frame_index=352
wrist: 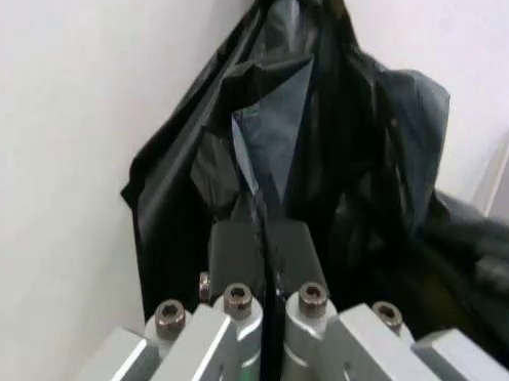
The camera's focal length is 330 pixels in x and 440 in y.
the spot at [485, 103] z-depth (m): 0.533
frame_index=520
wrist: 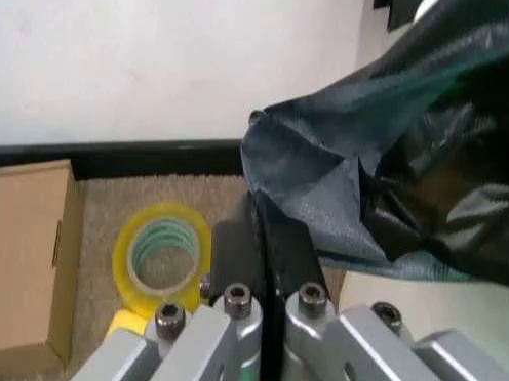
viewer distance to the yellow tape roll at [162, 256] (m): 0.416
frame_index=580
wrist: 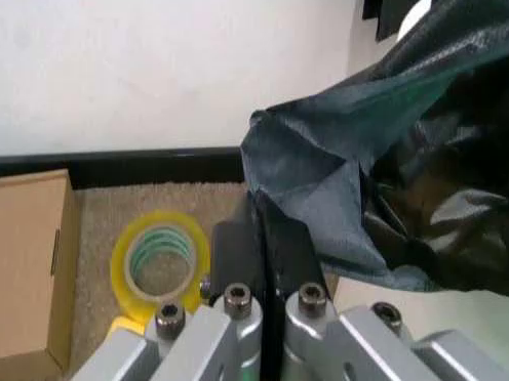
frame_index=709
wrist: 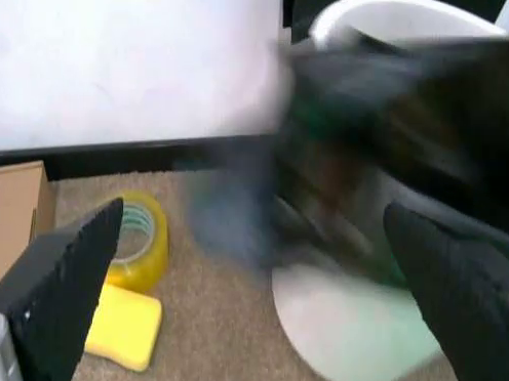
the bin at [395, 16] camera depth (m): 0.399
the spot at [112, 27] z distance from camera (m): 0.443
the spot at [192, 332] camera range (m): 0.436
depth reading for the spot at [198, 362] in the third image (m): 0.068
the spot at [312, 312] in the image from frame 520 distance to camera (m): 0.086
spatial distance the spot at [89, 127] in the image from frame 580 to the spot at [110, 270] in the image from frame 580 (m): 0.150
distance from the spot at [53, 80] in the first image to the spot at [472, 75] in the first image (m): 0.523
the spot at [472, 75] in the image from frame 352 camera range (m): 0.492
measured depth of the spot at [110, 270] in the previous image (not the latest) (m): 0.421
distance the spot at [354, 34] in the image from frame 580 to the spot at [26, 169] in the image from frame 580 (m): 0.465
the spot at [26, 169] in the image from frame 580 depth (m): 0.448
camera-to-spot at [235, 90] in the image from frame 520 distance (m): 0.436
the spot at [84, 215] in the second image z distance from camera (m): 0.447
